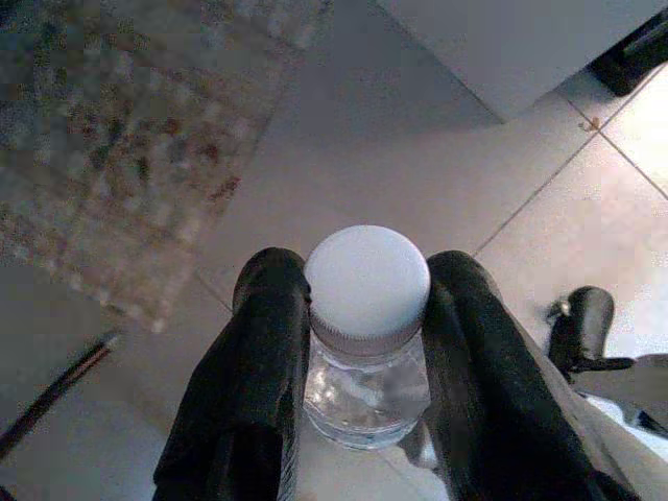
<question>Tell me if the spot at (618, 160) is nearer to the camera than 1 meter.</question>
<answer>Yes</answer>
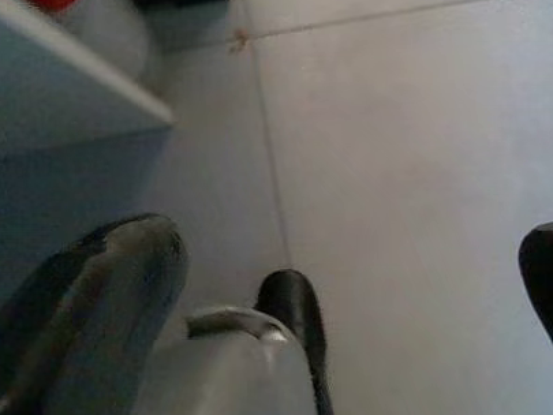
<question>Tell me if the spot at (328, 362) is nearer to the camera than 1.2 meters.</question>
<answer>Yes</answer>
